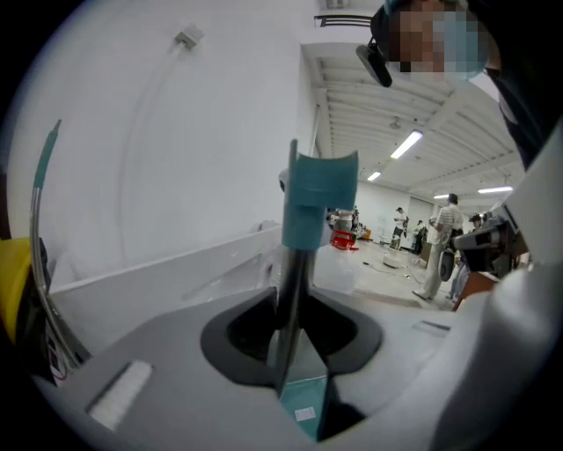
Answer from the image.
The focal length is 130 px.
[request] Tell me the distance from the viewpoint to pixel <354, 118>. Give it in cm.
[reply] 202.7 cm
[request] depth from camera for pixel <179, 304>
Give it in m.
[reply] 0.267 m
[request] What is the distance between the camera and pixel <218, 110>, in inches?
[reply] 16.9 in
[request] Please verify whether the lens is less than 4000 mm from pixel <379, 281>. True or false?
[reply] true
